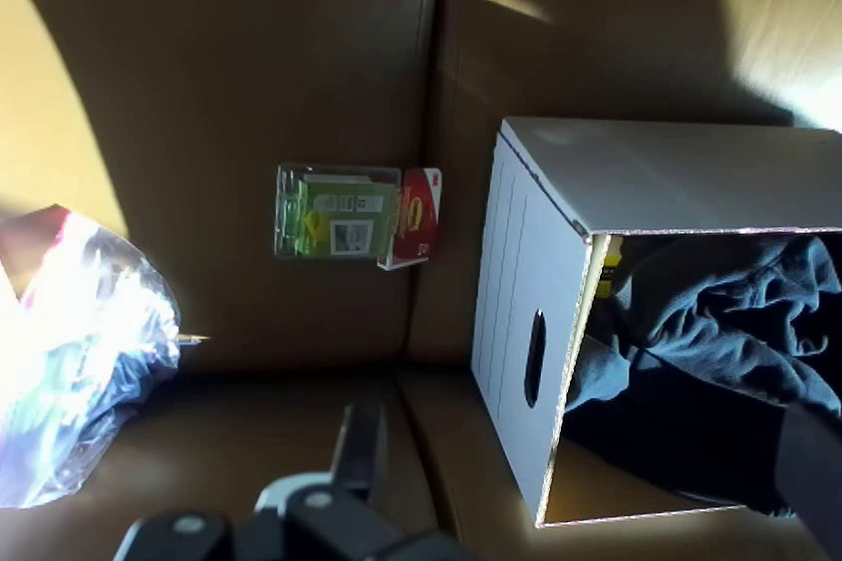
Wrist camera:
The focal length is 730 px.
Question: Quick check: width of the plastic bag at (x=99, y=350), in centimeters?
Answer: About 12.6 centimeters.

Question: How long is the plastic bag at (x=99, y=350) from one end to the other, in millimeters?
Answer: About 247 millimeters.

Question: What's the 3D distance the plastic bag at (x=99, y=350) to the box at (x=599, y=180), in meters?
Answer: About 0.485 meters.

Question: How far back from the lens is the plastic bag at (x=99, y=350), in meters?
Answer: About 0.691 meters.

